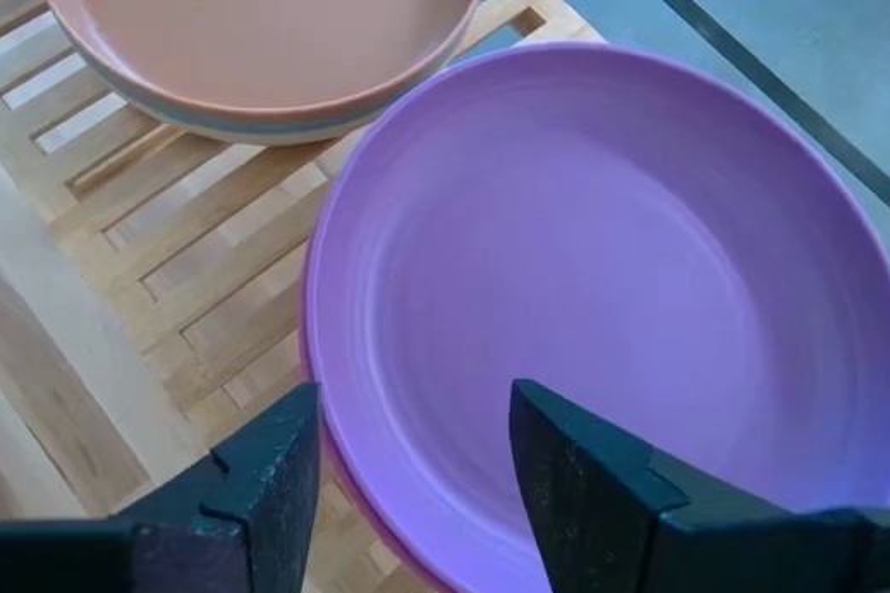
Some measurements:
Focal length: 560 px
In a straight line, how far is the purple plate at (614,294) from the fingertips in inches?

I'd put it at 4.8 inches.

